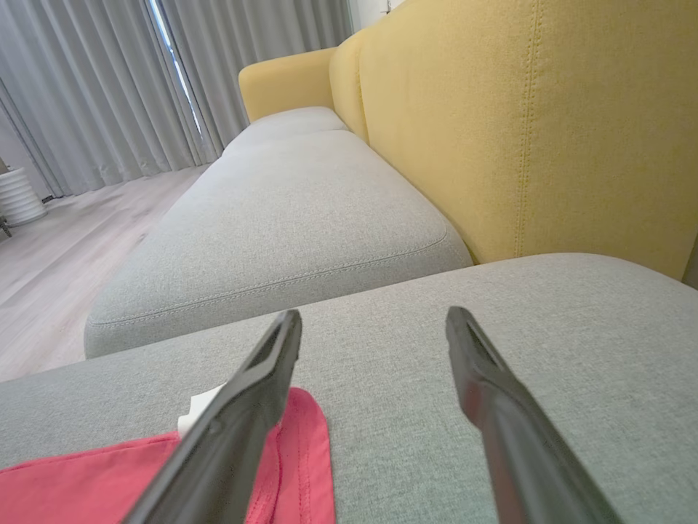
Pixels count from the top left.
Say the depth of pixel column 608, row 214. -> Depth: 42.8cm.
Say the depth of pixel column 656, row 493. -> About 14.0cm.
distance from camera to pixel column 107, row 29? -> Pixel column 107, row 29 sits about 289.4cm away.
Distance of pixel column 425, row 474 from the lens? -> That's 16.5cm.
please estimate depth for pixel column 77, row 481 -> Somewhere near 18.7cm.
Find the distance between pixel column 77, row 481 and pixel column 608, row 214. -> Straight line: 55.6cm.
At what distance from the camera does pixel column 432, row 498 appear? -> That's 15.5cm.
